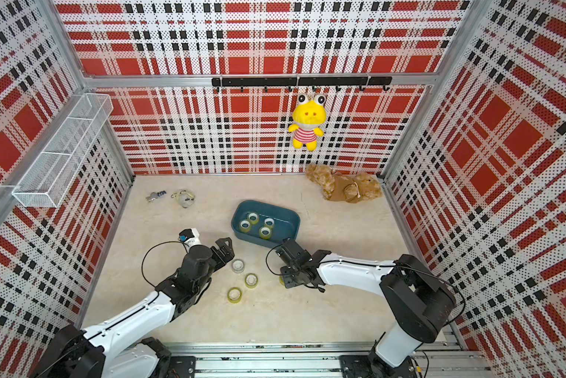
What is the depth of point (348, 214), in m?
1.11
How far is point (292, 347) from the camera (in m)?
0.81
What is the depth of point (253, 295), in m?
0.89
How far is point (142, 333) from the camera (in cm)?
52.1
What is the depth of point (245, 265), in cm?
95.1
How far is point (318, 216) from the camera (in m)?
1.10
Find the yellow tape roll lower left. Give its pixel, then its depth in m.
(234, 295), 0.890 m
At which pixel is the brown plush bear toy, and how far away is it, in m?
(360, 188), 1.079 m
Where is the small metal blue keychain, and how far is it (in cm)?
(154, 196), 113.2 cm
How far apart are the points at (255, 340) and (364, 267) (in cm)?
43.1
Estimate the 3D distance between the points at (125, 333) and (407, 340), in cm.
53.7
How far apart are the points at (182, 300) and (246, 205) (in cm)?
51.7
